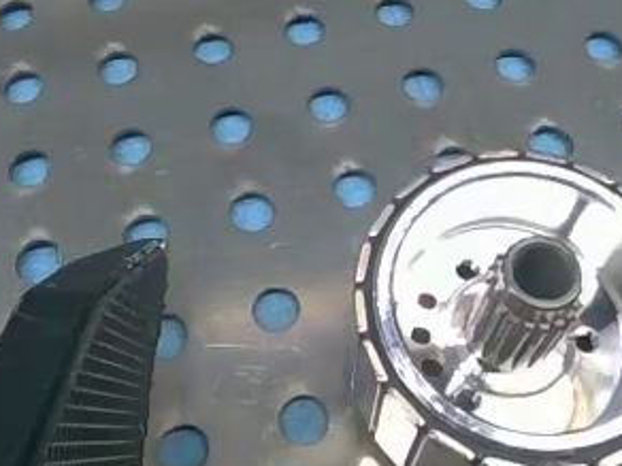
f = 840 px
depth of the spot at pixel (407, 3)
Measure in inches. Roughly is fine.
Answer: 6in
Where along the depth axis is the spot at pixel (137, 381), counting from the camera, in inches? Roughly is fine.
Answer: 4in
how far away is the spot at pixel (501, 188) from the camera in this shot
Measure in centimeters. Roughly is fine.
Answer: 10cm
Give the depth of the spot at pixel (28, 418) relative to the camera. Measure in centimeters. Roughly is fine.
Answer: 7cm
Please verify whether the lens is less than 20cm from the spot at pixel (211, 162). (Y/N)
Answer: Y
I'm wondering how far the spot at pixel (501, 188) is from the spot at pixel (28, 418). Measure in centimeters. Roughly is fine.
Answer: 6cm
